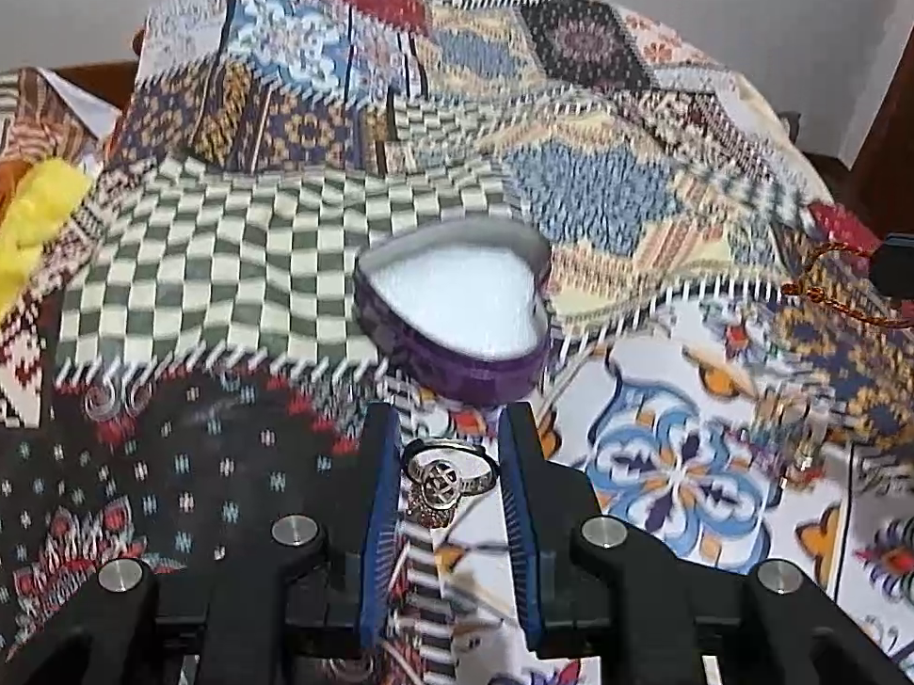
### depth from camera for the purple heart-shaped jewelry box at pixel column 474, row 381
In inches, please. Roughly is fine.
The depth is 10 inches.

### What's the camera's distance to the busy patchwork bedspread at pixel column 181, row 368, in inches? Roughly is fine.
The camera is 10 inches from the busy patchwork bedspread at pixel column 181, row 368.

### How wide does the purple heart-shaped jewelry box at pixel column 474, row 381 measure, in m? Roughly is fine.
0.09 meters

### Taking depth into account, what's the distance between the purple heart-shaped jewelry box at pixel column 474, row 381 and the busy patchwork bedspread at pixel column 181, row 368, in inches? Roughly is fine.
Looks like 5 inches.

